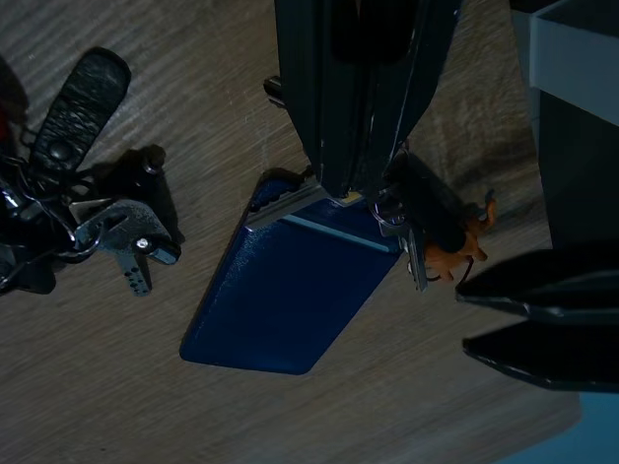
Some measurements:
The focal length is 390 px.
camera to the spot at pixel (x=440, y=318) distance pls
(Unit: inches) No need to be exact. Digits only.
9
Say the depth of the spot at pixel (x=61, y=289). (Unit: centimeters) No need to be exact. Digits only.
16
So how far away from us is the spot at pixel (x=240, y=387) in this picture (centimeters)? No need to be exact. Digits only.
21
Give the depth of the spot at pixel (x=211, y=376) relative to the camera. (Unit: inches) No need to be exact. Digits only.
8
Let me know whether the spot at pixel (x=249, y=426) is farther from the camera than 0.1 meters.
Yes.
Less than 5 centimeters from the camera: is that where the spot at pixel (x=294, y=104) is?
No.
